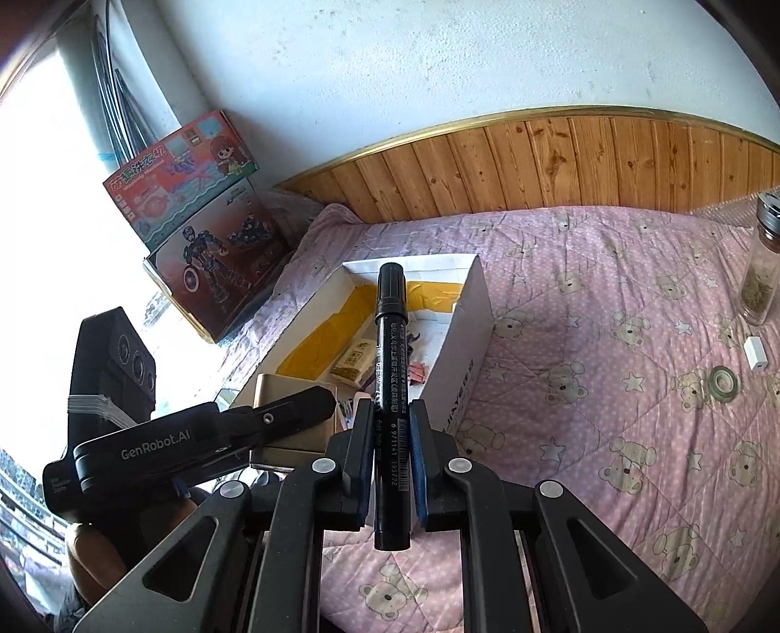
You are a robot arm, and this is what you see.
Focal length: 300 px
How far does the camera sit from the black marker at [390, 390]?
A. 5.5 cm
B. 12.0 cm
B. 12.0 cm
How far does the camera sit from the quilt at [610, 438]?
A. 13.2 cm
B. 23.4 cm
B. 23.4 cm
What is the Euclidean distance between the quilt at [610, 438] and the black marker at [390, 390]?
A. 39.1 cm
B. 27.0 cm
B. 27.0 cm
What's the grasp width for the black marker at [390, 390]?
1.3 cm
